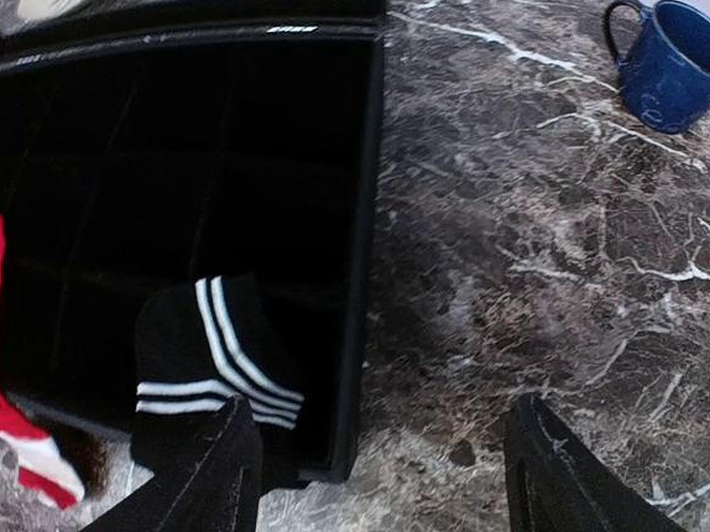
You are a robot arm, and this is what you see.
Q: If the gripper must move toward the black sock seen at (209, 347), should it shift left or right in this view?
A: left
Q: If the black sock seen at (209, 347) were knocked straight sideways toward the closer of the photo's left and right edges, which edge would it head for, left or right?
A: left
